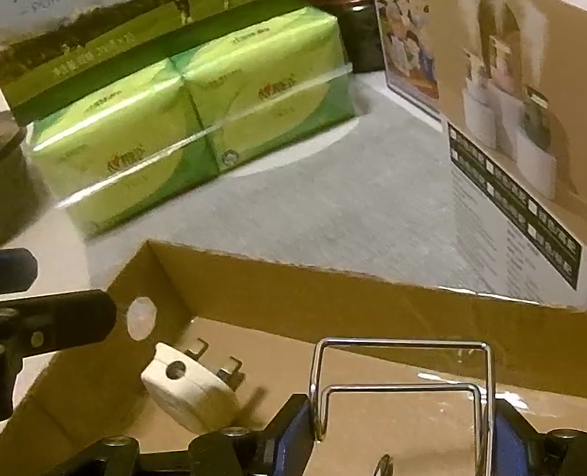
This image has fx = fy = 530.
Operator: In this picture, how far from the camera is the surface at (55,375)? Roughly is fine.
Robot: 24 centimetres
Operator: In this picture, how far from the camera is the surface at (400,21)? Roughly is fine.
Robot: 41 centimetres
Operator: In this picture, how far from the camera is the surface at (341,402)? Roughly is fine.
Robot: 25 centimetres
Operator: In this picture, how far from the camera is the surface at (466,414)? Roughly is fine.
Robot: 23 centimetres
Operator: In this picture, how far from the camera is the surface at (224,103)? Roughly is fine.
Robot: 41 centimetres
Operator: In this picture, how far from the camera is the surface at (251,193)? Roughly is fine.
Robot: 41 centimetres
